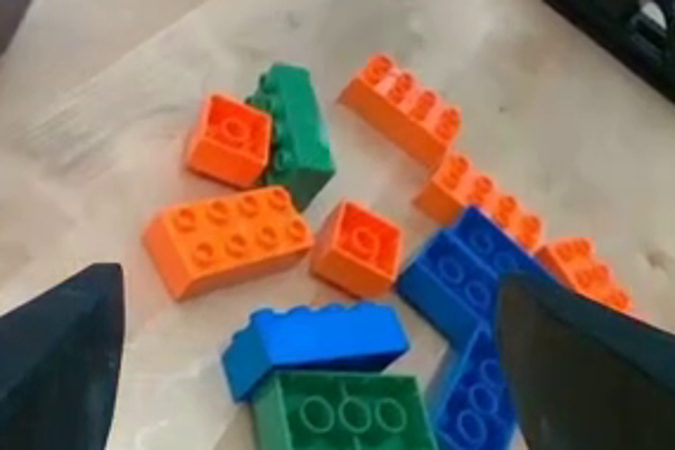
Input: To have a horizontal scan of the image reach the orange brick located at [226, 240] only after the green block located at [342, 420], should it begin at the left or right edge?
Output: Right
Input: Would shoving the orange brick located at [226, 240] rightward bring it closer to the middle of the picture?
Output: Yes
